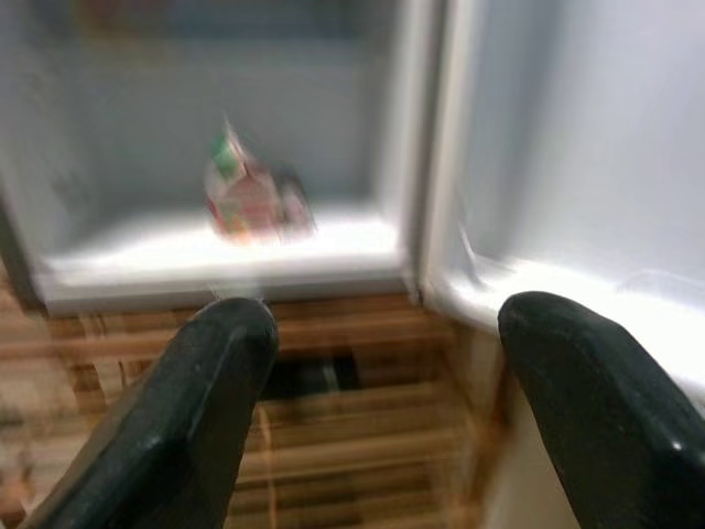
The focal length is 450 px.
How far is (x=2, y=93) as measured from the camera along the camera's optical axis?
35.0 centimetres

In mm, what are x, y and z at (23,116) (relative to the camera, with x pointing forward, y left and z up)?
(378, 283, 126)

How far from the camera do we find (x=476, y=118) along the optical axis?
0.358 metres

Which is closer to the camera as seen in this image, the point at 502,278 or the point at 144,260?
the point at 502,278

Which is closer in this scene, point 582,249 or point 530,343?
point 530,343

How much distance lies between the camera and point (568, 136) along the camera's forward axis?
1.102ft

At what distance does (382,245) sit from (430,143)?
0.467 ft

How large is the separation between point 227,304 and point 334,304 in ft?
1.346

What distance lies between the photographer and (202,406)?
62mm

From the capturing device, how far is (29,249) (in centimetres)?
40.1

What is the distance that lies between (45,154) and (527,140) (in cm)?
42.5

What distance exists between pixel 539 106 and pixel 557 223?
0.306 ft

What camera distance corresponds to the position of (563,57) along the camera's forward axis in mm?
318

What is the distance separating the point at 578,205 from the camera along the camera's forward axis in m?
0.347

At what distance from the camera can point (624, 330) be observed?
2.93 inches

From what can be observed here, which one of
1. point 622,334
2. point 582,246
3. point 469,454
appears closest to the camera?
point 622,334

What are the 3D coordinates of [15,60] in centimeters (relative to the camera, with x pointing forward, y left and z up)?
(36.7, 28.0, 16.9)

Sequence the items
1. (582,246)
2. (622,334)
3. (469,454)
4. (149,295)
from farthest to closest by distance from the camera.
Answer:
(469,454) → (149,295) → (582,246) → (622,334)

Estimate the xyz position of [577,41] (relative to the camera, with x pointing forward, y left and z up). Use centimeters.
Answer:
(31.1, -15.5, 15.6)

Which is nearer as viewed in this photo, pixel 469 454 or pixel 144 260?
pixel 144 260

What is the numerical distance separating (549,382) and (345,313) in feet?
1.350

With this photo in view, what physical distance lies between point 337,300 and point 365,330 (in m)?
0.049

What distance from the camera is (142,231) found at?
514 millimetres
